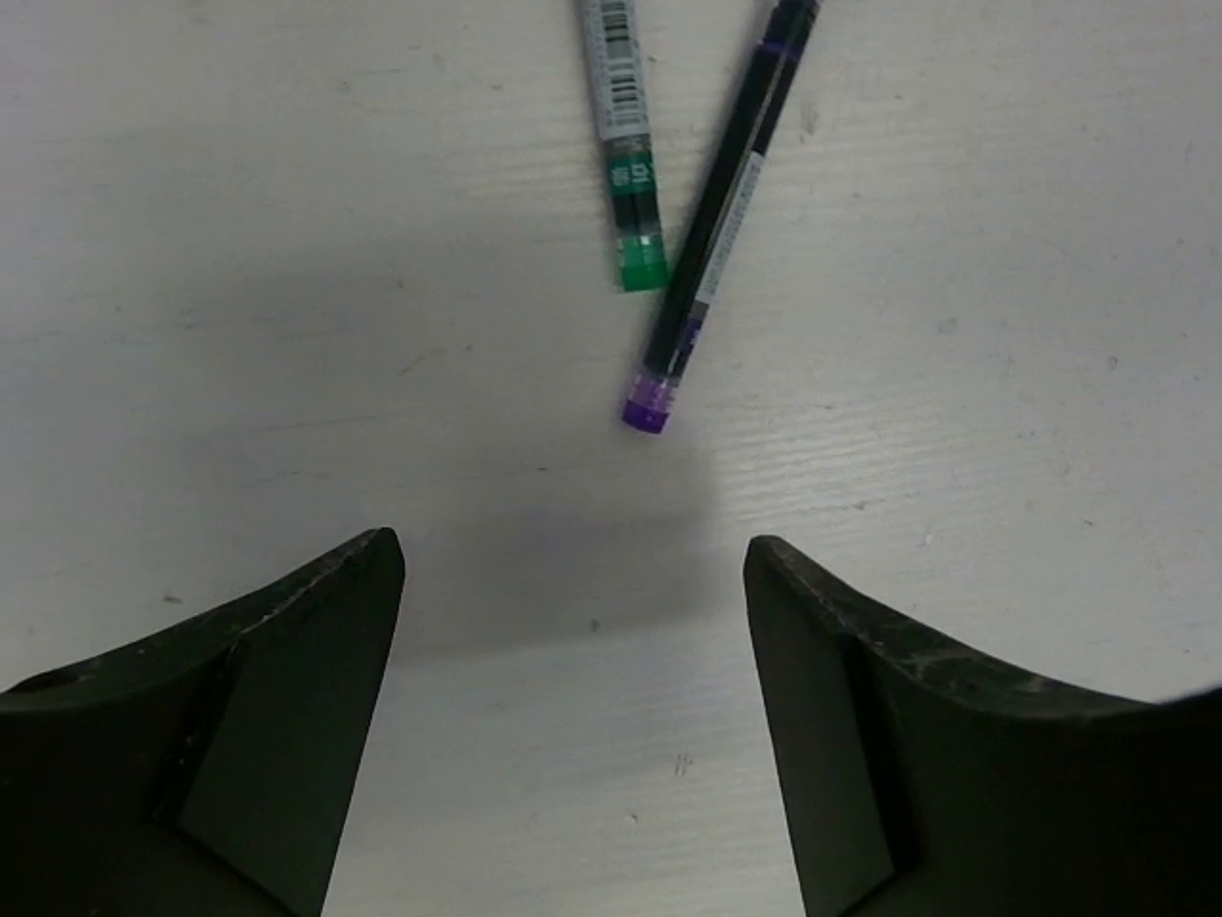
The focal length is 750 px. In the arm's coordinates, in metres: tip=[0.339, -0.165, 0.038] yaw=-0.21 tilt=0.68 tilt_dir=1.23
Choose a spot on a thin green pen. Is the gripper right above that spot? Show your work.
Thin green pen: pixel (613, 52)
Where the gripper would land: (564, 522)
Error right in the picture ≈ 0.009 m
Error up in the picture ≈ 0.093 m
Picture right, in the arm's axes = (cos(yaw), sin(yaw)) = (cos(-0.21), sin(-0.21)) = (0.978, -0.208)
Picture up, in the arm's axes = (-sin(yaw), cos(yaw)) = (0.208, 0.978)
Move = error right × picture right + error up × picture up = 0.009 × (0.978, -0.208) + 0.093 × (0.208, 0.978) = (0.028, 0.089) m
Target = tip + move = (0.339, -0.165) + (0.028, 0.089) = (0.367, -0.076) m
Distance to move = √(0.028² + 0.089²) = 0.093 m
Lined up (within 0.02 m)? 0.093 ≥ 0.02, so no
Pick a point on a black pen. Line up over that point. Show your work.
Black pen: pixel (732, 180)
Where the gripper would land: (564, 522)
Error right in the picture ≈ 0.033 m
Error up in the picture ≈ 0.071 m
Picture right, in the arm's axes = (cos(yaw), sin(yaw)) = (cos(-0.21), sin(-0.21)) = (0.978, -0.208)
Picture up, in the arm's axes = (-sin(yaw), cos(yaw)) = (0.208, 0.978)
Move = error right × picture right + error up × picture up = 0.033 × (0.978, -0.208) + 0.071 × (0.208, 0.978) = (0.047, 0.063) m
Target = tip + move = (0.339, -0.165) + (0.047, 0.063) = (0.386, -0.102) m
Distance to move = √(0.047² + 0.063²) = 0.079 m
Lined up before moving (within 0.02 m)? 0.079 ≥ 0.02, so no
